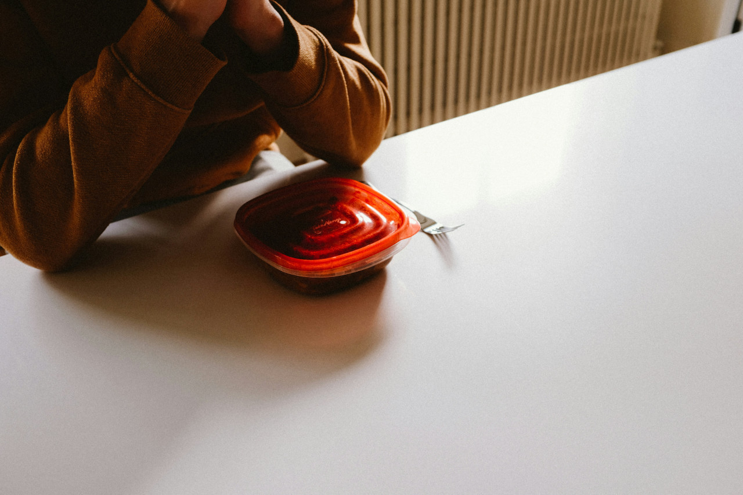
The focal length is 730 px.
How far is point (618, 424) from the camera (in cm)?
56.3
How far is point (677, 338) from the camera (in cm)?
62.8
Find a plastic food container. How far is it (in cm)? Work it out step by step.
Location: (324, 232)
Edges: (238, 234), (419, 228)
Apparent size = sqrt((419 - 238)**2 + (234 - 228)**2) = 181 px
Real size ~ 17.2 cm
Distance = focal length * real size / apparent size = 730 * 17.2 / 181 = 69.4 cm
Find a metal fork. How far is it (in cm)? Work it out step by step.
Location: (422, 219)
Edges: (361, 181), (450, 231)
Apparent size = sqrt((450 - 361)**2 + (231 - 181)**2) = 102 px
Real size ~ 10.7 cm
Distance = focal length * real size / apparent size = 730 * 10.7 / 102 = 76.6 cm
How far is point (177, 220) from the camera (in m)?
0.80
